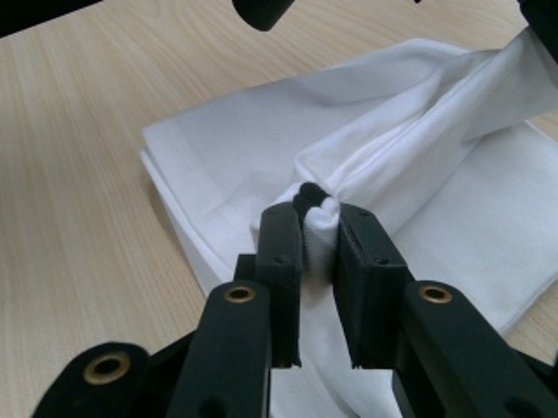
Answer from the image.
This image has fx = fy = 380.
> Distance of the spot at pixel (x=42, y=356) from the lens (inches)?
Close to 6.5 inches.
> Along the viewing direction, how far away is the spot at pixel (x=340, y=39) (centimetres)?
About 28.8 centimetres from the camera.
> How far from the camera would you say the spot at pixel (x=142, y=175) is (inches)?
Around 8.9 inches.
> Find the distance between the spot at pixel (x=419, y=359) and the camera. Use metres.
Approximately 0.067 metres.
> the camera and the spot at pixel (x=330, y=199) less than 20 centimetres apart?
Yes
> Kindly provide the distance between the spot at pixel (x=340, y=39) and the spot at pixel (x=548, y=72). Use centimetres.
17.0 centimetres or so.
